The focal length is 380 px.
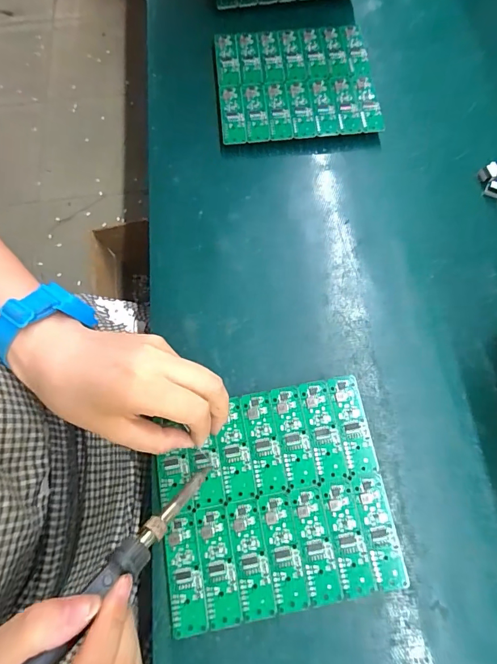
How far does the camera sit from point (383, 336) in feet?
0.998

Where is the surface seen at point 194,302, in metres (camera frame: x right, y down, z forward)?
(-0.043, -0.026, 0.320)

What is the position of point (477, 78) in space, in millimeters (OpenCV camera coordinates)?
(231, -255, 367)

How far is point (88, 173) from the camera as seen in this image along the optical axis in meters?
1.162

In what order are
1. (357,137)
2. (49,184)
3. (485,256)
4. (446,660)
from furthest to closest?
(49,184) > (357,137) > (485,256) > (446,660)

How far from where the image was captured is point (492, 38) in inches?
15.29

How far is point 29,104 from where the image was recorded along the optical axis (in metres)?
1.215

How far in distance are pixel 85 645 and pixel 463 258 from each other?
14.05 inches

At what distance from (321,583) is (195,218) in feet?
0.960

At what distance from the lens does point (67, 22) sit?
130.3 centimetres

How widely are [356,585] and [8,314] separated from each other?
0.279m

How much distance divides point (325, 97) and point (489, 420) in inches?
12.52

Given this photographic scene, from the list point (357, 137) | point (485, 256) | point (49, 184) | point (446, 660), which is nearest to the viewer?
point (446, 660)

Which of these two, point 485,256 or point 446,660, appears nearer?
point 446,660

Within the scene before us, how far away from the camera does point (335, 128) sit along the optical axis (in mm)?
350

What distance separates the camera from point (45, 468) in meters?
0.267

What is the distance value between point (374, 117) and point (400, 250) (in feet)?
0.446

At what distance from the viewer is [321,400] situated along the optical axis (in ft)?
0.919

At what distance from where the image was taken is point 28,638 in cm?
17.9

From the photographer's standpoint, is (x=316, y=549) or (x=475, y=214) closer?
(x=316, y=549)

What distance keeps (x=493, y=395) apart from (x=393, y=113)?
275mm

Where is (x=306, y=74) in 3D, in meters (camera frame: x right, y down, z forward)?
(0.059, -0.255, 0.368)
